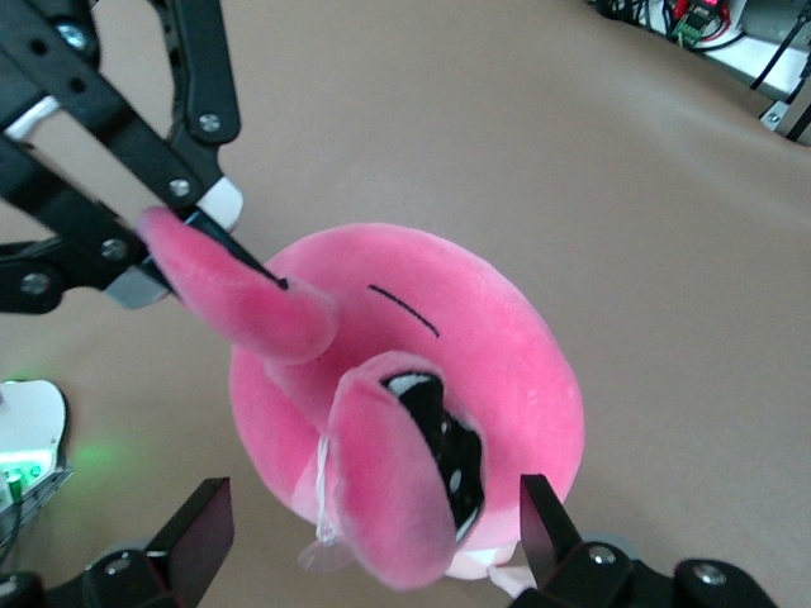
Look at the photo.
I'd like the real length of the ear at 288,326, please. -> Approximately 6 centimeters.
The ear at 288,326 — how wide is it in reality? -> Approximately 2 centimeters.
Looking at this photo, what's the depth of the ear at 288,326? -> Approximately 15 centimeters.
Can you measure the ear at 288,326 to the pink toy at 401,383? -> Approximately 4 centimeters.
